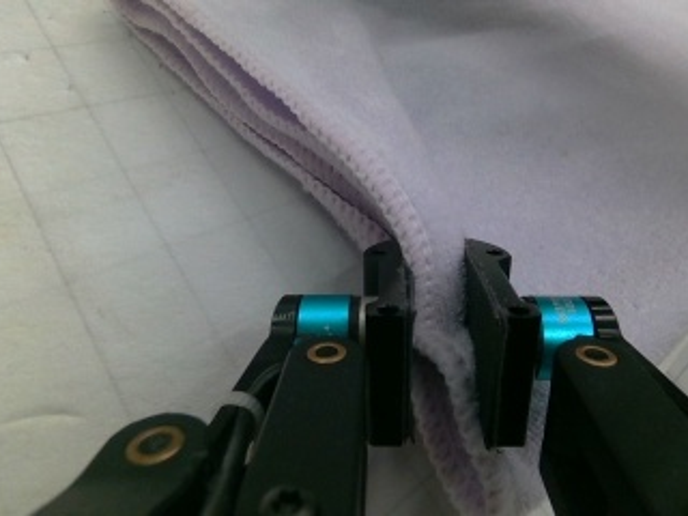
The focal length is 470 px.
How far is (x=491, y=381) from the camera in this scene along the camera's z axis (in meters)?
0.075

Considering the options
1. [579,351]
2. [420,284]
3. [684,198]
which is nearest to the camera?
[579,351]

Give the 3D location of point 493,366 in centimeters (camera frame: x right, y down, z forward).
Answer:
(2.4, 1.8, 7.4)

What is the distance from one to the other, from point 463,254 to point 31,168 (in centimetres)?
9.9

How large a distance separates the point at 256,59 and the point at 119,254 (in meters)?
0.052

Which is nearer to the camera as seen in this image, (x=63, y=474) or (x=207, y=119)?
(x=63, y=474)

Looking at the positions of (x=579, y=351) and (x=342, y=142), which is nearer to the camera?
(x=579, y=351)

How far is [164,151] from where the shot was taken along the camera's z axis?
0.124m

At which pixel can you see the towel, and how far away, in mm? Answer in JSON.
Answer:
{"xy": [577, 130], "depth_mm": 164}

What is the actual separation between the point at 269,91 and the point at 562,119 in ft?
0.377

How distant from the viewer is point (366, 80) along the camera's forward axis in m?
0.127

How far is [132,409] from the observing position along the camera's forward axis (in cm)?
9.0

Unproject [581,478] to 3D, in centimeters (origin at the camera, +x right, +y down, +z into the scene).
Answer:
(3.2, 3.0, 6.0)

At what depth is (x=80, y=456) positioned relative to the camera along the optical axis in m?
0.084

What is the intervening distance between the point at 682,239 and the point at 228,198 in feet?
0.474

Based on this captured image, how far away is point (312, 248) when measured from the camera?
0.116m

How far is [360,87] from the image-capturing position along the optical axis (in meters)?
0.122

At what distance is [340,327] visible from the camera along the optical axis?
0.254ft
